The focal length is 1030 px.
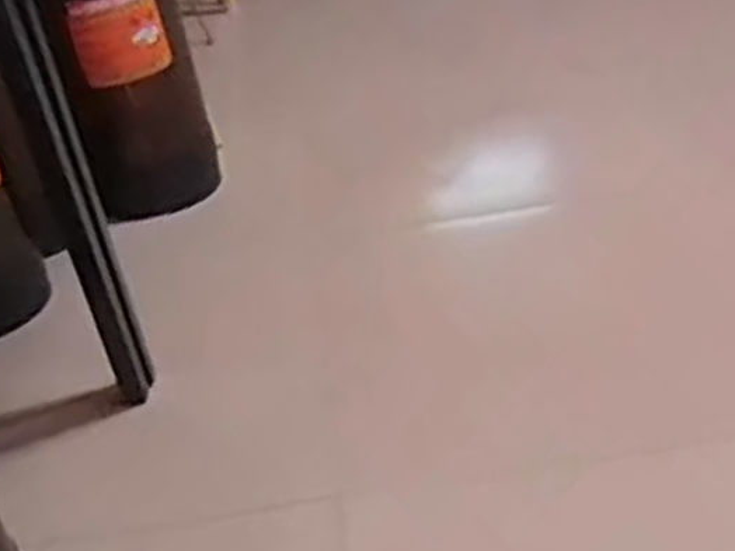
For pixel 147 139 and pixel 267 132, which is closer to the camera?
pixel 147 139

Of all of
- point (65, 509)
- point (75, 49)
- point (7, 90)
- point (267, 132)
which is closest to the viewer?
point (7, 90)

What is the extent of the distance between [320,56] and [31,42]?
1.743m

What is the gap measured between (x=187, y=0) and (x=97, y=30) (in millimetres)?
1067

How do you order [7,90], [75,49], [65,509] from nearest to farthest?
[7,90] < [65,509] < [75,49]

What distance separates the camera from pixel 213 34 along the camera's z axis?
8.796ft

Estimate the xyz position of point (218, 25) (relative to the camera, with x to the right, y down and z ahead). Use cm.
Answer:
(-38.0, -63.7, 269.3)

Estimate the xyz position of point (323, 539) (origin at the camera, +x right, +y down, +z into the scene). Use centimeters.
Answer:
(-5.1, 30.2, 117.9)

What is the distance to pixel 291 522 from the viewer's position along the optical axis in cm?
117.1

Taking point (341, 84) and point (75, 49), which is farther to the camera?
point (341, 84)

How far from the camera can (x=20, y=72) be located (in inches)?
43.71

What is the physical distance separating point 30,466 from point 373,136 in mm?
1748

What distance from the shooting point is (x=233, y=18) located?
269.2 cm

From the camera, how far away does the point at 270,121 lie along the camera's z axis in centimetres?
275.9

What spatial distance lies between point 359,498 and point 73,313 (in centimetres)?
43.4

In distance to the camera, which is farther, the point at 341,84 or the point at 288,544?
the point at 341,84

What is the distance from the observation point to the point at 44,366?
51.72 inches

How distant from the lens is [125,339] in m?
1.307

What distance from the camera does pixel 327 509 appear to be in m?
1.172

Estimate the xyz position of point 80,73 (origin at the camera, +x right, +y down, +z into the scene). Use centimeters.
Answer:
(-43.9, -30.9, 162.6)

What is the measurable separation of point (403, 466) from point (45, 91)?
1.881ft

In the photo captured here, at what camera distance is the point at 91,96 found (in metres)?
1.649

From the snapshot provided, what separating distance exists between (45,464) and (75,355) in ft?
0.472
